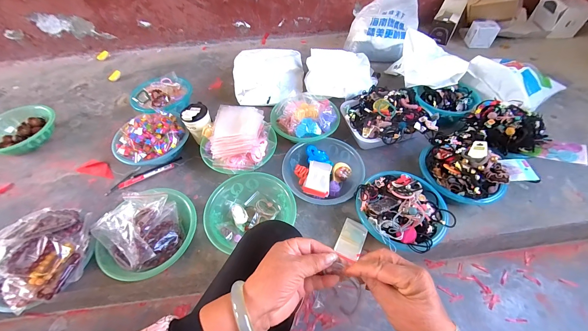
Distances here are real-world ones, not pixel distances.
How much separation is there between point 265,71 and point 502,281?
1130 mm

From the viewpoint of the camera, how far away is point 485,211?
727 mm

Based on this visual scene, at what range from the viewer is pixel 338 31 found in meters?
1.407

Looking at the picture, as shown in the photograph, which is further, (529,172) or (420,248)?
(529,172)

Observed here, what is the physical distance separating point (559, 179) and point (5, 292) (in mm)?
1516

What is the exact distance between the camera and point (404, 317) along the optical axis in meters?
0.255

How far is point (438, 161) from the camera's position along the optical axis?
0.727 metres

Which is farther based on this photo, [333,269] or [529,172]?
[529,172]

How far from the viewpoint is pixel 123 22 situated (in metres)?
1.218

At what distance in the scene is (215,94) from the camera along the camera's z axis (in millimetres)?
1080

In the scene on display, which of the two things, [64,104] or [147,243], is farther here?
[64,104]

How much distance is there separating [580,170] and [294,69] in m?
1.062

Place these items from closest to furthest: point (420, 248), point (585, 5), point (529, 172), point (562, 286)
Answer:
1. point (420, 248)
2. point (529, 172)
3. point (562, 286)
4. point (585, 5)

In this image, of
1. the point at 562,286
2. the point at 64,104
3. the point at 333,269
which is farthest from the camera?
the point at 64,104

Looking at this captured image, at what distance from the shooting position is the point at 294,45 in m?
1.400

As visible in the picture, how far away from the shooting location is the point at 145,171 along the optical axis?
2.703 feet

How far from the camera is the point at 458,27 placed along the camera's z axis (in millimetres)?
1370

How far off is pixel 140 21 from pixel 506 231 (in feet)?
5.567

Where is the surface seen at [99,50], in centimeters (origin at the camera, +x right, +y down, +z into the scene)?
(-101.5, -60.0, 130.3)

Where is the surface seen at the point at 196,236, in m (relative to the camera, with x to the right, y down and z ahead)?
(-0.273, 0.198, 0.695)

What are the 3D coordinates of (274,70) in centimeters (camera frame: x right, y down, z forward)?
(-8.2, -40.5, 106.6)

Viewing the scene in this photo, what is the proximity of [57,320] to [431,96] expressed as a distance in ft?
4.680

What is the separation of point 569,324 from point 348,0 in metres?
1.509
